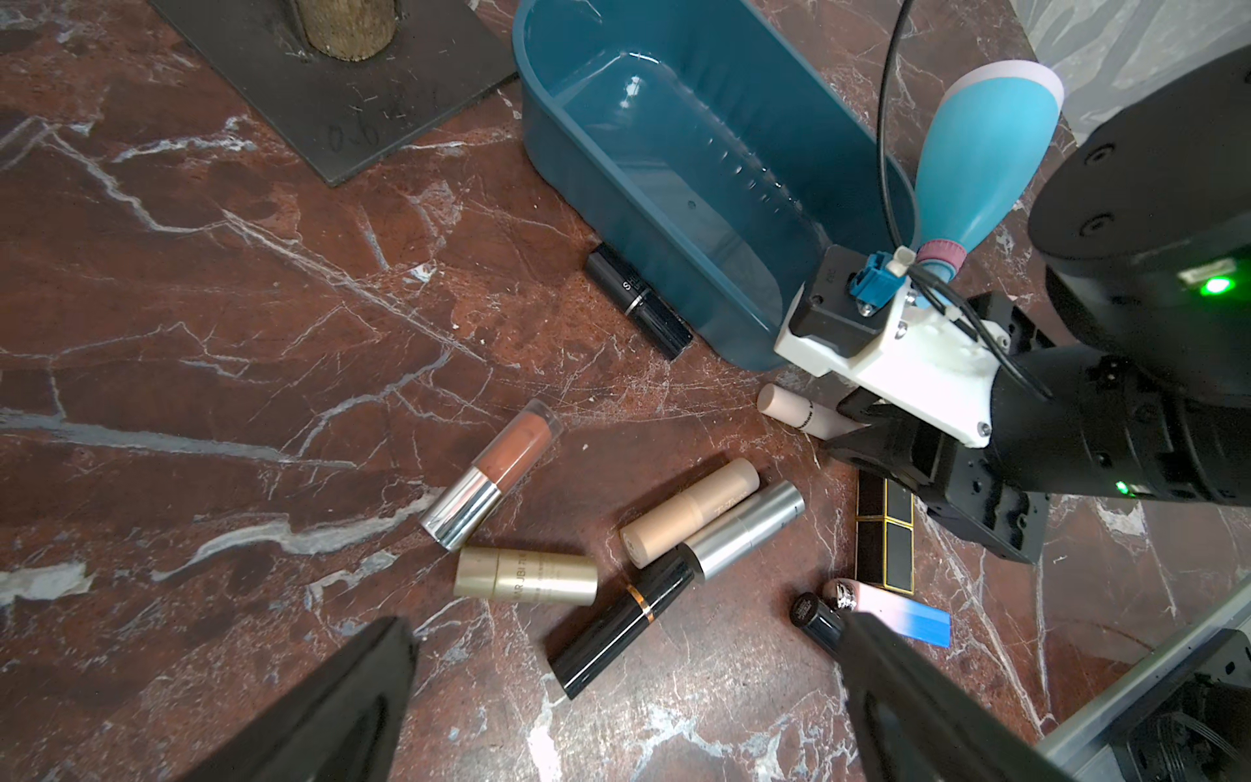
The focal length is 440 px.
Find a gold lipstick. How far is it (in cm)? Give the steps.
Location: (526, 575)
Endpoints: (456, 570), (596, 581)
Span in the image = √((596 - 456)² + (581 - 570)²) = 140 px
Physical span ≈ 6.3 cm
Distance = focal length · physical span / span in the image = 440 · 6.3 / 140 = 19.8 cm
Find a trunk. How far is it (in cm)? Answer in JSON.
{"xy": [346, 27], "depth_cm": 22.9}
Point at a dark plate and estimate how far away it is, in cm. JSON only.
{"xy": [353, 115], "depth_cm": 24.2}
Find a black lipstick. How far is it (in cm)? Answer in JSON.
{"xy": [640, 301], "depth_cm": 25.3}
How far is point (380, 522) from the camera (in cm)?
20.2
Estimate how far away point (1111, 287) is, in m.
0.11
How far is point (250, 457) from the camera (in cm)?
19.2
